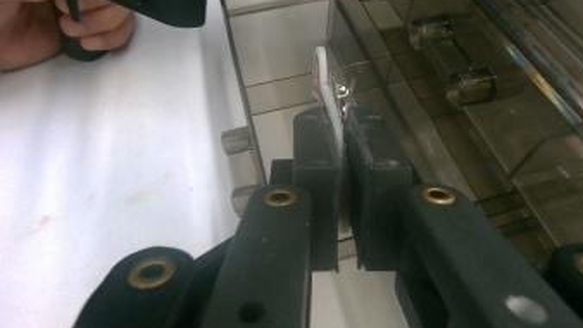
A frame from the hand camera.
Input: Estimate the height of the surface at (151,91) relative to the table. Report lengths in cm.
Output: approx. 0.0 cm
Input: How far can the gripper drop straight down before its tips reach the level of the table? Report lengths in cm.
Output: approx. 6.8 cm
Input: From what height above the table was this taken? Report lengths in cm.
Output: approx. 16.3 cm
